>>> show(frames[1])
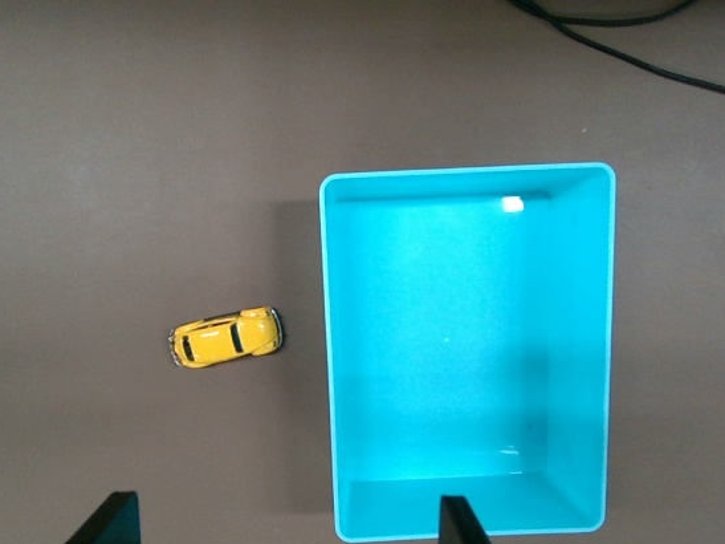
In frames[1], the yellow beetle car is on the left.
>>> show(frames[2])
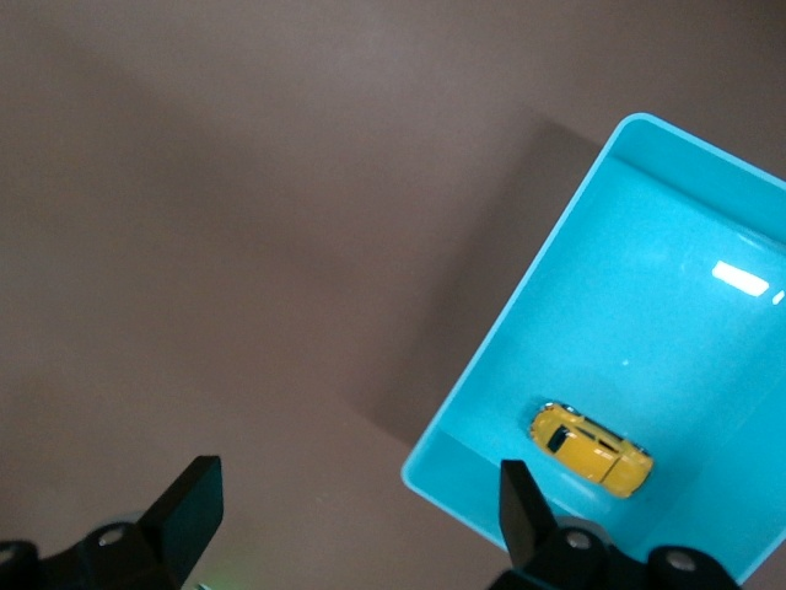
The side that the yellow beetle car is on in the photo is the right.
